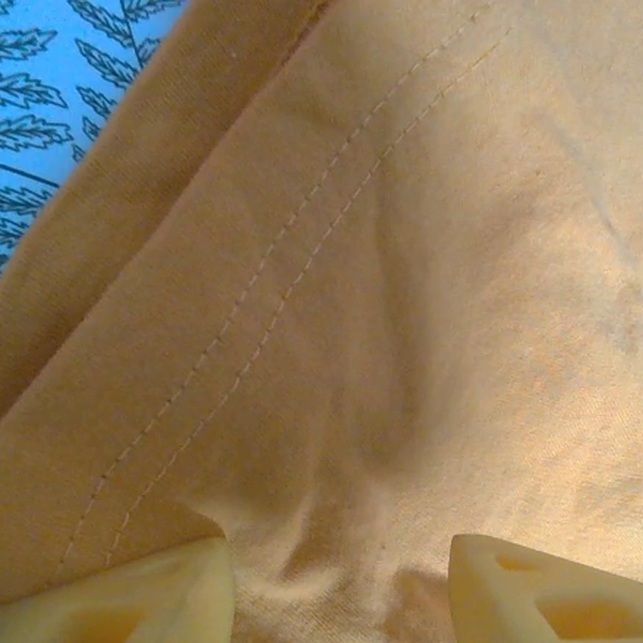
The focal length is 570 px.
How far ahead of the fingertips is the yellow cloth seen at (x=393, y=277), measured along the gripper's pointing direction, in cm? 3.0 centimeters.
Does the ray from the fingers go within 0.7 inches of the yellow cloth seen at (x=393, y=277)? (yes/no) No.
